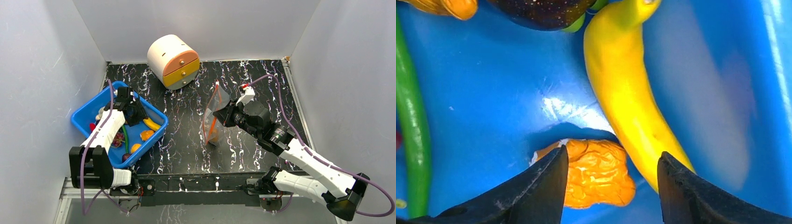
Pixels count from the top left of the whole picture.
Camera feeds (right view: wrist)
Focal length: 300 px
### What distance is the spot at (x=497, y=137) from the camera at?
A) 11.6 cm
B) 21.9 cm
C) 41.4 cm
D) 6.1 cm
B) 21.9 cm

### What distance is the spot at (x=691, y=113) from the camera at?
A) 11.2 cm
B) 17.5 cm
B) 17.5 cm

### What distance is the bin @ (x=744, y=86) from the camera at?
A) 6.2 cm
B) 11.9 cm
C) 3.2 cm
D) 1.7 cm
B) 11.9 cm

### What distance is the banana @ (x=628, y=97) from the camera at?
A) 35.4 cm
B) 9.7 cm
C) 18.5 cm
C) 18.5 cm

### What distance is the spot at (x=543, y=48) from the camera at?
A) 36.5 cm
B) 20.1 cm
B) 20.1 cm

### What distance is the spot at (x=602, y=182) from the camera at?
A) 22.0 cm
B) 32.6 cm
A) 22.0 cm

